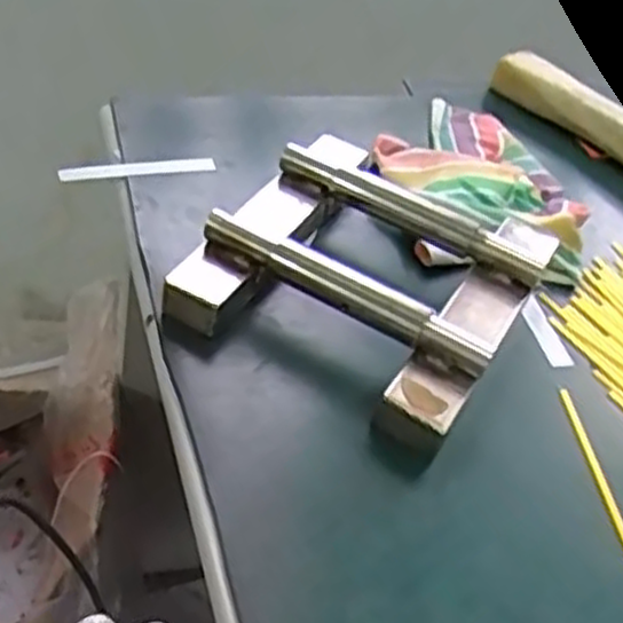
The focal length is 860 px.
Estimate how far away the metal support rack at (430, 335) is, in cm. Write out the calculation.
Edges: (212, 209), (502, 342)
True size ≈ 19.6 cm
Size in the image = √((502 − 212)² + (342 − 209)²) = 319 px
Depth = focal length × true size ÷ size in the image = 860 × 19.6 ÷ 319 = 52.8 cm
